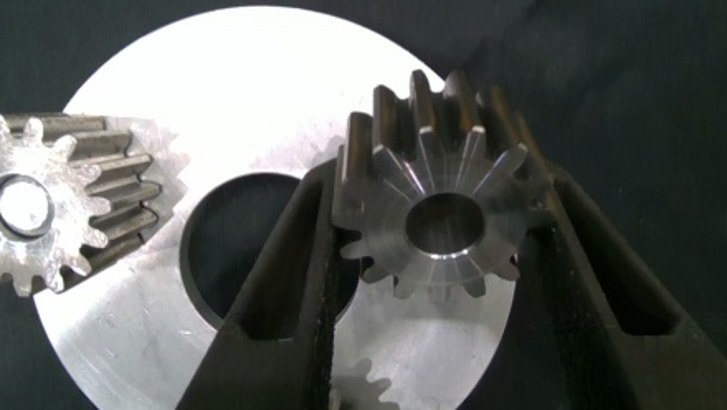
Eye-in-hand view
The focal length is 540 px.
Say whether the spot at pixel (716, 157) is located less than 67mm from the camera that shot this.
No.
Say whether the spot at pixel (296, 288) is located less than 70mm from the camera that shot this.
No.
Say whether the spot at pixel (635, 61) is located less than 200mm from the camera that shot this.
Yes.
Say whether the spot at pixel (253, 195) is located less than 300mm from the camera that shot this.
Yes.
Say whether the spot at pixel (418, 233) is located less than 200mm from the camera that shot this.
Yes.
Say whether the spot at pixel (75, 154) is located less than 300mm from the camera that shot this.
Yes.
